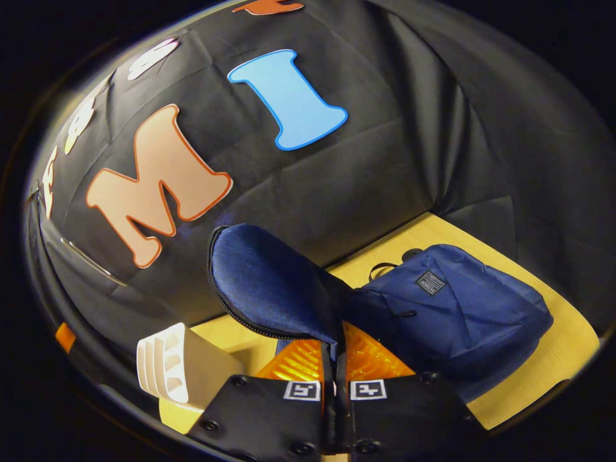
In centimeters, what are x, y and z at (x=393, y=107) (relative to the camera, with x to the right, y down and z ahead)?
(16.9, -30.0, 33.2)

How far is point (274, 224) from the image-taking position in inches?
16.46

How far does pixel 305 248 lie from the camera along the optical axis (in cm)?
45.8

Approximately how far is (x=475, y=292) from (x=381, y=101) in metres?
0.428

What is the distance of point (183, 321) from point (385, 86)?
969mm

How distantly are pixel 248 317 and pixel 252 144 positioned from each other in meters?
0.346

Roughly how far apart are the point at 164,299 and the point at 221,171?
481 mm

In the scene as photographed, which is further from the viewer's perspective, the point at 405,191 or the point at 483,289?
the point at 405,191

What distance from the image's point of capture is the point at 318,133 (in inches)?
13.70

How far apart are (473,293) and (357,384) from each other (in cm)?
23.6

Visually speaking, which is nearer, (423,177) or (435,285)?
(435,285)

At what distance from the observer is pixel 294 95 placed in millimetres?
317

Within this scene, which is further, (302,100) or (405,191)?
(405,191)

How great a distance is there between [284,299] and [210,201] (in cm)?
34.0

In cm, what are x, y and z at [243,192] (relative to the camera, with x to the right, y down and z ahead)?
(-12.6, -8.5, 37.6)

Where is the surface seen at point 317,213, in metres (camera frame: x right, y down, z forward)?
(0.020, -0.040, 0.419)

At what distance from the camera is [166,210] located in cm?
36.5

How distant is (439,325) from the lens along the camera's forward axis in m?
0.184

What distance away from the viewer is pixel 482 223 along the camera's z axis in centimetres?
42.4

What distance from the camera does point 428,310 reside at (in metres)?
0.209

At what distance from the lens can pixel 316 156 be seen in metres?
0.365
